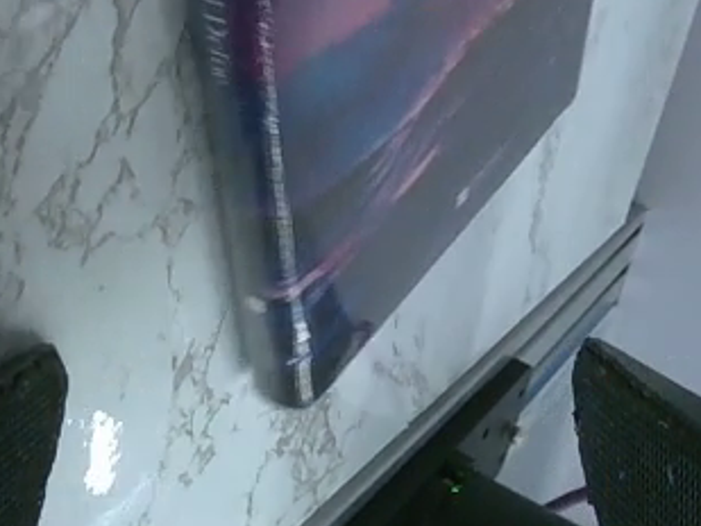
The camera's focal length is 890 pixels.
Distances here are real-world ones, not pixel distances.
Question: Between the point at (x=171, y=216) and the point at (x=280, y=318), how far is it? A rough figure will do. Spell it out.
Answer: Thirty-seven millimetres.

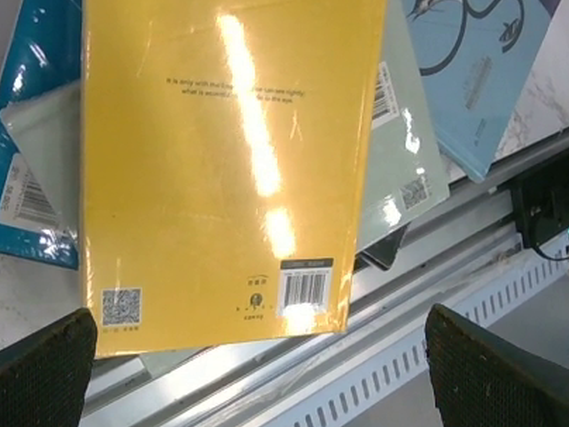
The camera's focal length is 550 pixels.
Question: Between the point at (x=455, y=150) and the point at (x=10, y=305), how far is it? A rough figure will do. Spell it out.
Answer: Three hundred seventeen millimetres.

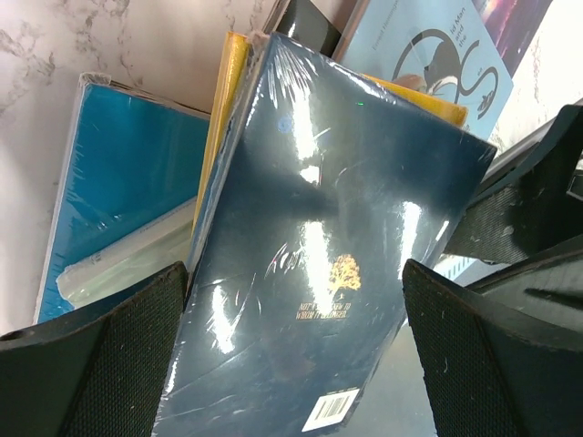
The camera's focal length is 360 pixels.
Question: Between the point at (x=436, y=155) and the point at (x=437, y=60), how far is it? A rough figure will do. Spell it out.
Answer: One hundred fifty-three millimetres.

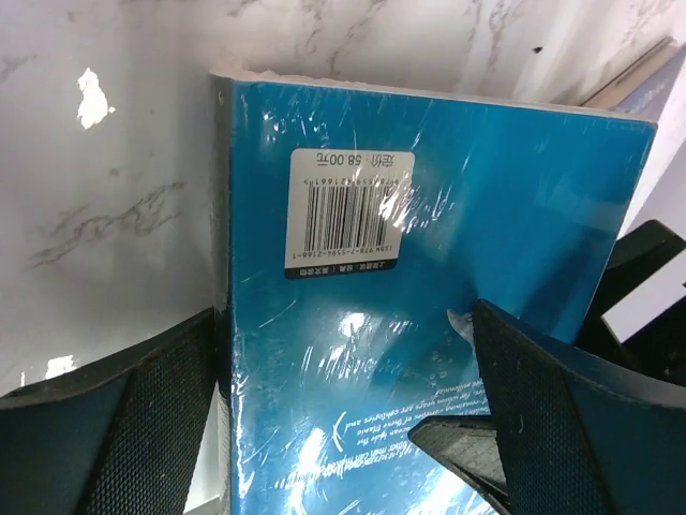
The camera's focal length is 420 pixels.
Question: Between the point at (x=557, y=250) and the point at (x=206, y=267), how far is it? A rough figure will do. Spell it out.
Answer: One hundred twenty-four millimetres.

